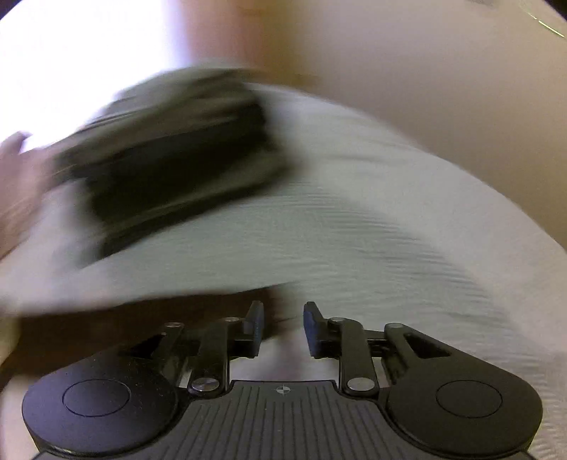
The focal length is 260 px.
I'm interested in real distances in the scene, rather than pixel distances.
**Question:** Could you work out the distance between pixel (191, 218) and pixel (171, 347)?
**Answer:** 265 mm

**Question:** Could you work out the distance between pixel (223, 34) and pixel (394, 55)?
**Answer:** 855 mm

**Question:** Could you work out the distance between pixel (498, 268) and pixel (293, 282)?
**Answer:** 245 mm

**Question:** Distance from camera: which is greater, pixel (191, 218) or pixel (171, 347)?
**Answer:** Pixel (191, 218)

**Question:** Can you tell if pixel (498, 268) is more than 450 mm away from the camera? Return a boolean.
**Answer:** False

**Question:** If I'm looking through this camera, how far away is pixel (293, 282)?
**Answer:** 264 mm

